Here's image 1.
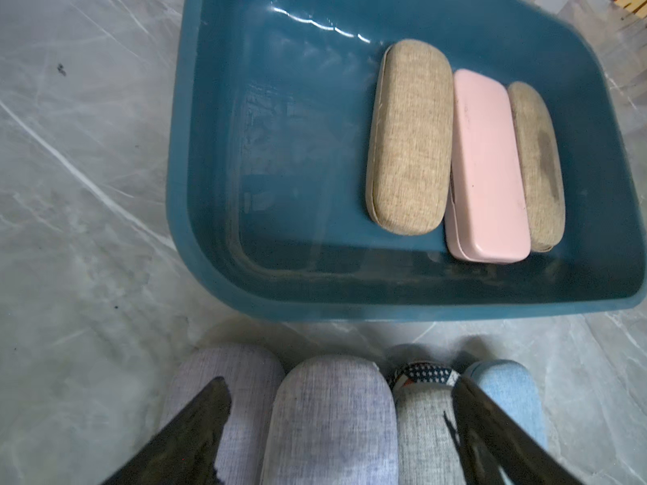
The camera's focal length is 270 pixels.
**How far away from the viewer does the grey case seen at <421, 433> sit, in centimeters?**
13.5

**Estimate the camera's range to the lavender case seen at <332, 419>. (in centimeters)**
11.9

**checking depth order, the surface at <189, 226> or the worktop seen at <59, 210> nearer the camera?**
surface at <189, 226>

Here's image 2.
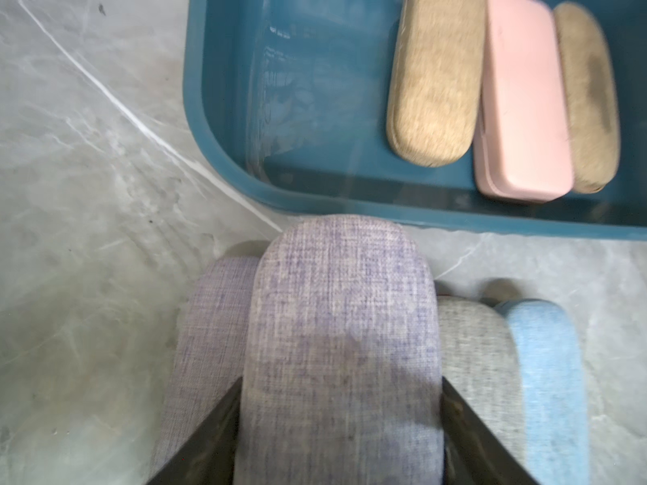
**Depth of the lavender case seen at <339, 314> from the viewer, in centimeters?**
7.7

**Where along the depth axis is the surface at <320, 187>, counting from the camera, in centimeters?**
19.6

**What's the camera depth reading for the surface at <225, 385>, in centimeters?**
13.5

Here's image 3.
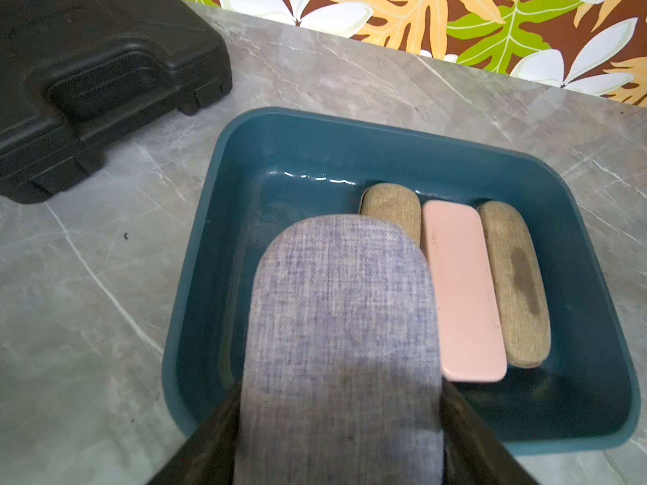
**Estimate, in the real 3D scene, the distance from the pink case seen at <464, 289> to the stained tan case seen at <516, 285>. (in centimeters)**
5.6

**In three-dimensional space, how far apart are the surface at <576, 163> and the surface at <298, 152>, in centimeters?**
43.5

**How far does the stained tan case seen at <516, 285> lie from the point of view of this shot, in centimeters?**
25.6

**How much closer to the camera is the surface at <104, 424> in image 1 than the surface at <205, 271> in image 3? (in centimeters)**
5.1

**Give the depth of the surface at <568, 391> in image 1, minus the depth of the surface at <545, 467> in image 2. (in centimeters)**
9.3

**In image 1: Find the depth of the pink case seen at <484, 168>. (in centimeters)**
22.3

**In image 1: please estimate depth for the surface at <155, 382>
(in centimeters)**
16.2

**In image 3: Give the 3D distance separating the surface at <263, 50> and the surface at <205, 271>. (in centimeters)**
32.2

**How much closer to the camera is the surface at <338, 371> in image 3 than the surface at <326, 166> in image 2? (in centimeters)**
12.6

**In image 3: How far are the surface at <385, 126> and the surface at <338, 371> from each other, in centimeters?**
24.1

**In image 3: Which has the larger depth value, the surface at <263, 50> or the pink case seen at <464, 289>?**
surface at <263, 50>

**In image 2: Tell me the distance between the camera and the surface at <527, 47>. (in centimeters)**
21.0

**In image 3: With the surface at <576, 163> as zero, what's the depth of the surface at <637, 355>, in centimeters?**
-10.5

